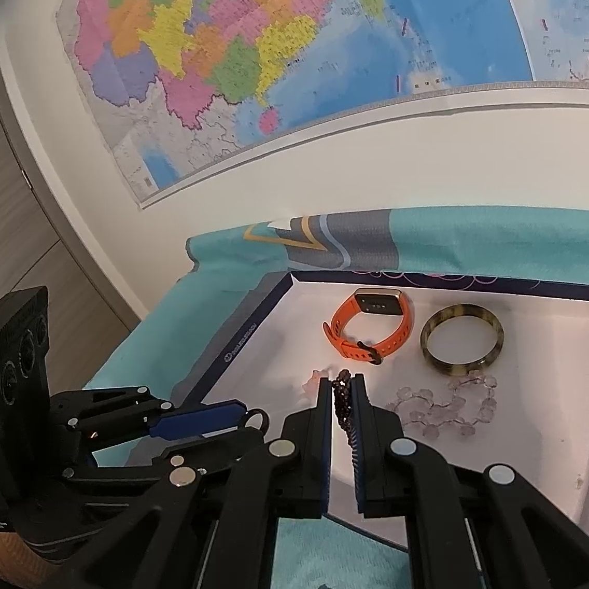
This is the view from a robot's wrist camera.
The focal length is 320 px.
Sliding the map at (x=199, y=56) away from the orange watch? Push it right or left, as the camera sees it?
(A) right
(B) left
-> B
Which side of the orange watch, left or right in the camera view, faces away from the map?
(A) left
(B) right
-> B
